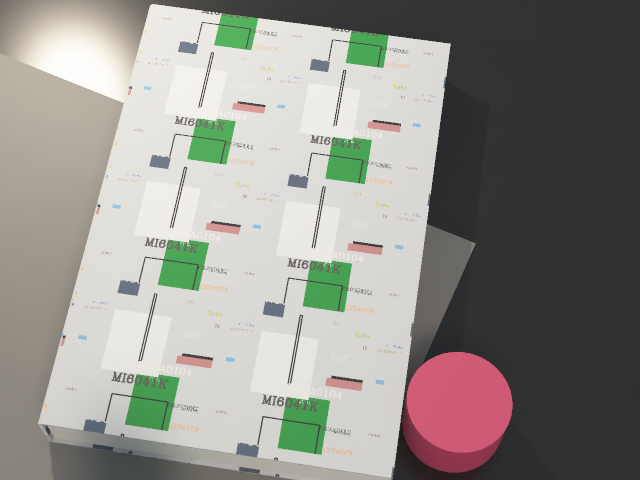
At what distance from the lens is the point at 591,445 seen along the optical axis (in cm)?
61.3

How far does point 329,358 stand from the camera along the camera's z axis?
1.969 feet

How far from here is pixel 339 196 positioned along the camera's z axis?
64.0 cm

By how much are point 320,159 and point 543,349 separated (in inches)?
5.94

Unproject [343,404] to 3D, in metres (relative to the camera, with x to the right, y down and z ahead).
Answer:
(0.011, 0.078, 0.590)

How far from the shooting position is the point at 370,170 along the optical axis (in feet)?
2.121

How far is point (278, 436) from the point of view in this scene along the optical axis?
0.583 meters

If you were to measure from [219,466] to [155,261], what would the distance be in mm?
106

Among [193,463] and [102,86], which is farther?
[102,86]

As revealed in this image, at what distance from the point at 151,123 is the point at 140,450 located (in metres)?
0.172

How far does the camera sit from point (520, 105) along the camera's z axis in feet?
2.298

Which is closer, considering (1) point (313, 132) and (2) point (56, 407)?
(2) point (56, 407)

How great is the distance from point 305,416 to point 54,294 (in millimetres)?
154

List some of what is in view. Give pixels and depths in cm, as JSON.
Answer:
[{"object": "cylinder", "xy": [456, 411], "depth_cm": 58.5}]

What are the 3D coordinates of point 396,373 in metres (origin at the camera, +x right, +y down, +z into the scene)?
(0.037, 0.064, 0.597)

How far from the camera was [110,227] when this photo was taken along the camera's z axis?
0.631m

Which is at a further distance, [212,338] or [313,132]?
[313,132]

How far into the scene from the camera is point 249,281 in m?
0.618
